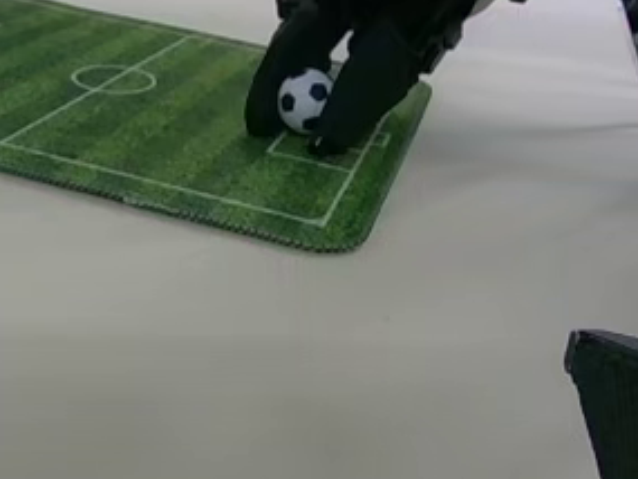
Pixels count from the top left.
Query: what is distance of the surface at (x=77, y=88) to the camera
[a] 45.4 centimetres [b] 32.4 centimetres
Result: b
Query: what is distance of the surface at (x=341, y=231) to the camera
[a] 54.6 centimetres [b] 249.0 centimetres [c] 25.6 centimetres [d] 116.6 centimetres
Result: c
Query: what is distance of the ball at pixel (x=305, y=99) to the camera
[a] 17.5 centimetres [b] 31.0 centimetres [c] 54.7 centimetres
Result: b
Query: what is distance of the surface at (x=283, y=428) to the camera
[a] 26.9 centimetres [b] 10.6 centimetres [c] 16.9 centimetres [d] 6.7 centimetres
Result: c
Query: what is distance of the surface at (x=421, y=106) to the camera
[a] 21.2 centimetres [b] 6.6 centimetres [c] 37.9 centimetres [d] 11.9 centimetres
Result: c
Query: what is distance of the surface at (x=614, y=359) to the camera
[a] 9.6 centimetres [b] 1.1 centimetres [c] 2.3 centimetres [d] 4.7 centimetres
Result: a
Query: Is it more than 52 centimetres from the camera to the surface at (x=236, y=276)?
[a] Yes [b] No
Result: b
